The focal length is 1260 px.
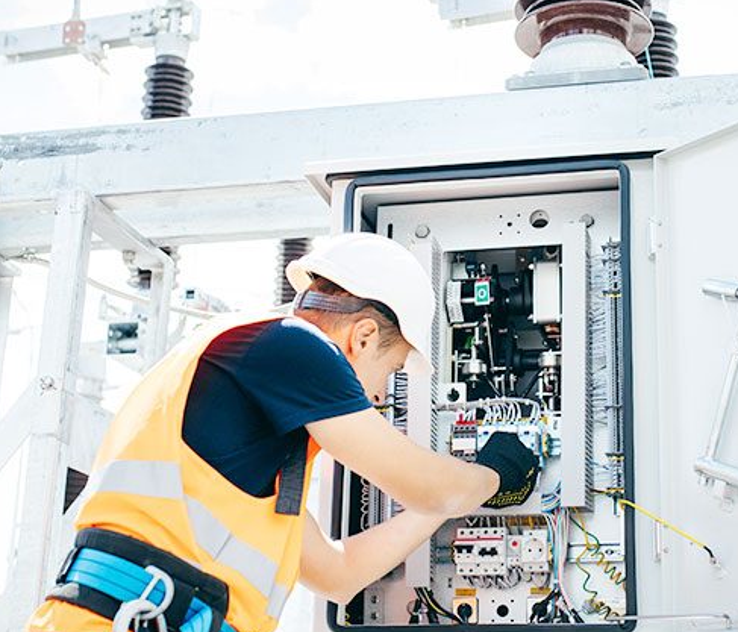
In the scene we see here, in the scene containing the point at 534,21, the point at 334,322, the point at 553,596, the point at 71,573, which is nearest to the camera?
the point at 71,573

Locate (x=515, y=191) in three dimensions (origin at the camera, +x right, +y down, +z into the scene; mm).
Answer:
(401, -338, 3439)

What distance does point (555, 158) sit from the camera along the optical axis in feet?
10.6

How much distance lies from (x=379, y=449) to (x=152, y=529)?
0.43 metres

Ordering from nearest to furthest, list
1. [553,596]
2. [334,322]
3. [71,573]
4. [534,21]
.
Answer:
1. [71,573]
2. [334,322]
3. [553,596]
4. [534,21]

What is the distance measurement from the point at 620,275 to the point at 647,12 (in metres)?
1.00

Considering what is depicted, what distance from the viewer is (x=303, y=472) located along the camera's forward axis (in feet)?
7.27

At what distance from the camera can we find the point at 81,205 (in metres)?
3.86

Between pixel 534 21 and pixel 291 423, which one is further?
pixel 534 21

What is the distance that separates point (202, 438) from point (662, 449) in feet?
4.28

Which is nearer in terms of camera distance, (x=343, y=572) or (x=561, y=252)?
(x=343, y=572)

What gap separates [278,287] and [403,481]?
471 centimetres

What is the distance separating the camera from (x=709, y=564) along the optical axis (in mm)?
2839

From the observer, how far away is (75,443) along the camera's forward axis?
3.87 m

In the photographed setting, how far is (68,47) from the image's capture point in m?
5.98

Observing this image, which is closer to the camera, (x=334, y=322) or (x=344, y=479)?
(x=334, y=322)

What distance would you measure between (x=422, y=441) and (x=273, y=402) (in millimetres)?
1224

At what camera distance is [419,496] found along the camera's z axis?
2.44 metres

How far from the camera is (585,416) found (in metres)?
3.17

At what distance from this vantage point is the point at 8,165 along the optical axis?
156 inches

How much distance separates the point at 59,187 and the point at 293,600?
3.55 metres

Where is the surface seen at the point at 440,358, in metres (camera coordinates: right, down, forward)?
(0.20, 0.12, 3.46)

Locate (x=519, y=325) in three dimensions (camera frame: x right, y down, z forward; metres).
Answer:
(0.41, 0.02, 3.47)
